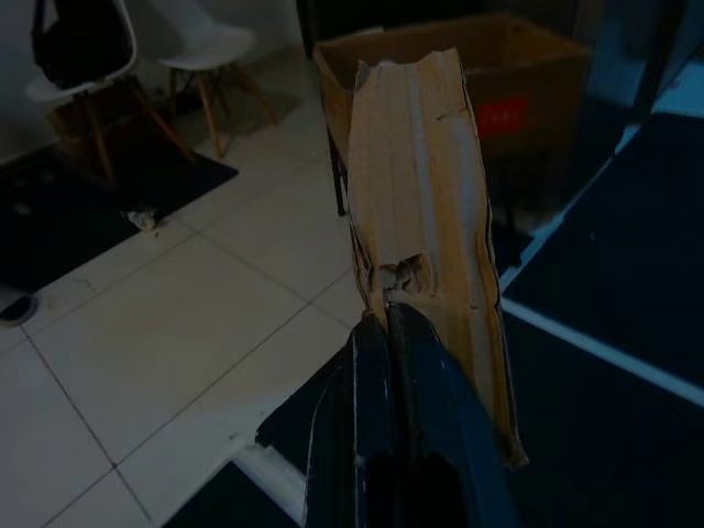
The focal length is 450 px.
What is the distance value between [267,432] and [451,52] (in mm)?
875

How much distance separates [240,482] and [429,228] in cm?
84.7

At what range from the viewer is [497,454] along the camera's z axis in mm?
67

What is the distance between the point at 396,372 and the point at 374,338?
0.60 inches

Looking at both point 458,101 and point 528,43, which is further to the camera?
point 528,43

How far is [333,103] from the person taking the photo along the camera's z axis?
810 mm

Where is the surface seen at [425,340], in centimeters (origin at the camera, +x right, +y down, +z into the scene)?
(1.5, 1.7, 9.2)

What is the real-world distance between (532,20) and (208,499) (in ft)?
3.981

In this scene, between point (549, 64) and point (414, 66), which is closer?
point (414, 66)

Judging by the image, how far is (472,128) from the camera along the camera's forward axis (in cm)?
13.7

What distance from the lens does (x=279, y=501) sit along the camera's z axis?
2.601 feet

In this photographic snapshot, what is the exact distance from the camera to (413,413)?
0.234ft

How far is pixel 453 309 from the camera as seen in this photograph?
4.56 inches

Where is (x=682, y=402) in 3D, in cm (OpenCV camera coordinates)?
(60.8, 26.2, 82.0)

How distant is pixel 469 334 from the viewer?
11.3cm

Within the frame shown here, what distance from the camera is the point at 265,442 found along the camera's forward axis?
2.877 ft

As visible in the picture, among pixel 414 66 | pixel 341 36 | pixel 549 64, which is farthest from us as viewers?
pixel 341 36

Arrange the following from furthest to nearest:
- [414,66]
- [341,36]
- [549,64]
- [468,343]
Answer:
1. [341,36]
2. [549,64]
3. [414,66]
4. [468,343]

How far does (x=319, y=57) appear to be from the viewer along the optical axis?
853 mm

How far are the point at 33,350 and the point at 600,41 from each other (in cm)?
155.0

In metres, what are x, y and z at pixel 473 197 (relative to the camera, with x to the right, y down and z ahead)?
(0.035, -0.017, 0.127)

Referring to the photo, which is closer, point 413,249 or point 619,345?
point 413,249

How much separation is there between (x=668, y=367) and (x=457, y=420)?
1.024 meters
